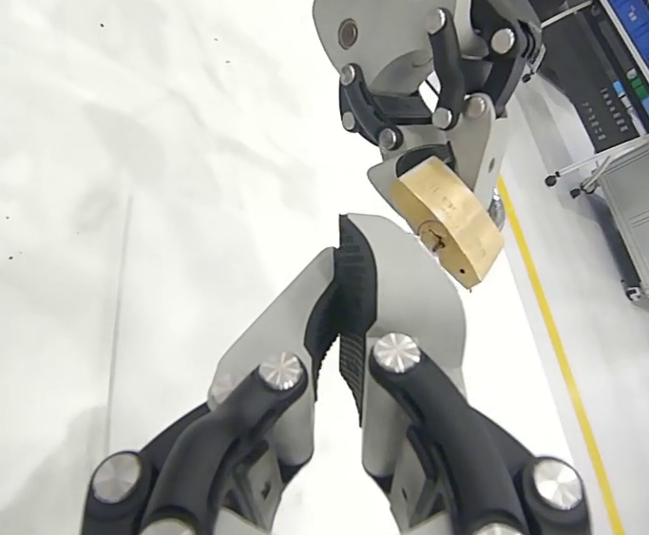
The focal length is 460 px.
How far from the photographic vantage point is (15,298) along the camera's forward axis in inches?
8.77

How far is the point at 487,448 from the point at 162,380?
0.210 metres

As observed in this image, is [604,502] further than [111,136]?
Yes

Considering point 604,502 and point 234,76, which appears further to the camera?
point 604,502

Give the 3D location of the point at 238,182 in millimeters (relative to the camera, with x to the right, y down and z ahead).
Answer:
(-62, -63, 335)

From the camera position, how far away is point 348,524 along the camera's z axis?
0.279 meters

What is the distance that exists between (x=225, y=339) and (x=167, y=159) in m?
0.132

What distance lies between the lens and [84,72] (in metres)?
0.294

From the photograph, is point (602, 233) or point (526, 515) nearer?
point (526, 515)

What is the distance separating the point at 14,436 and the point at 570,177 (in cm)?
351.7

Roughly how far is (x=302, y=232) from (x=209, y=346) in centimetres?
12.3

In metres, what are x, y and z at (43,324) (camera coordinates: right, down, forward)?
(-0.143, 0.029, 0.226)

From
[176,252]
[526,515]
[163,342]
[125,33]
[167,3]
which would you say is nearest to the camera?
[526,515]

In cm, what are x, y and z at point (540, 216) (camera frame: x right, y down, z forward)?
(124.8, -29.4, 256.1)

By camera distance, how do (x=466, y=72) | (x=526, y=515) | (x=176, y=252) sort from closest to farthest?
(x=526, y=515) → (x=466, y=72) → (x=176, y=252)

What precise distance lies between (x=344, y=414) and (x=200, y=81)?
0.277m

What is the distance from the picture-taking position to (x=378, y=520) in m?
0.293

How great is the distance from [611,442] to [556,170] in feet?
5.820

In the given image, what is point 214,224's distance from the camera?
0.308 meters

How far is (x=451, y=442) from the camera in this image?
0.253 ft

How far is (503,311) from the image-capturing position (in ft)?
1.577

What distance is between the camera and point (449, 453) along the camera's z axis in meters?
0.076

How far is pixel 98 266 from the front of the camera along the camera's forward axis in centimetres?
25.2
